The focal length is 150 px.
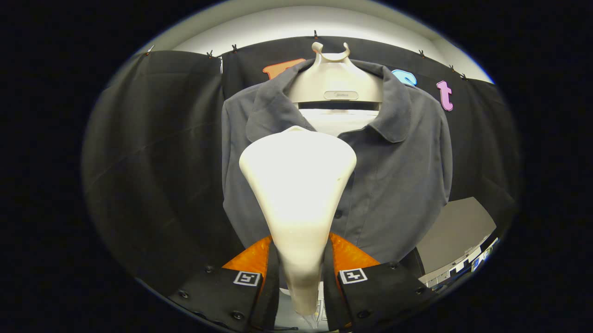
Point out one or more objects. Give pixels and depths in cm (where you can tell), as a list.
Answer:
- pale plastic hanger [334, 78]
- garment steamer [297, 185]
- shirt [398, 175]: 21.5 cm

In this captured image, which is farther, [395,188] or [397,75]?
[397,75]

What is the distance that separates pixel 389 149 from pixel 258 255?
0.769ft

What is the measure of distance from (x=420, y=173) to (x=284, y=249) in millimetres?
254

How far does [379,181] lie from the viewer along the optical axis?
21.7cm

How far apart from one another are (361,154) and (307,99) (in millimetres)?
126

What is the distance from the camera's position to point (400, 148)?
20.4 cm

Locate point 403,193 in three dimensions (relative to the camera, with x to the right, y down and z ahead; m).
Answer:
(0.179, 0.041, 0.217)

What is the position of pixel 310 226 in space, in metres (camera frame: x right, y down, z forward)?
(0.007, 0.046, 0.105)

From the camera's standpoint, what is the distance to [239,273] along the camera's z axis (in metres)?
0.063

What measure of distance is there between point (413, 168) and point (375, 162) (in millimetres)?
79

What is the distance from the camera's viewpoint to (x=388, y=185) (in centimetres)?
21.8

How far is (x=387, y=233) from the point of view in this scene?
230 mm

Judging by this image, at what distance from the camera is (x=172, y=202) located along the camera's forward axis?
53.0cm

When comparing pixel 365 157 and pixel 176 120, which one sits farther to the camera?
pixel 176 120

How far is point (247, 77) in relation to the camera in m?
0.697

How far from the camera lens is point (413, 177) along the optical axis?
209 millimetres
